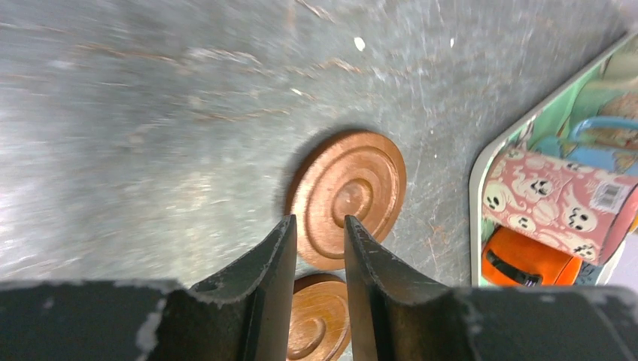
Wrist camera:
What's the remaining forward stroke to the ringed brown coaster at [348, 182] (mm)? A rough figure will do. -> 69 mm.
Quick one: is the ringed brown coaster at [348, 182] leftward of the tool tip? Return a boolean. -> False
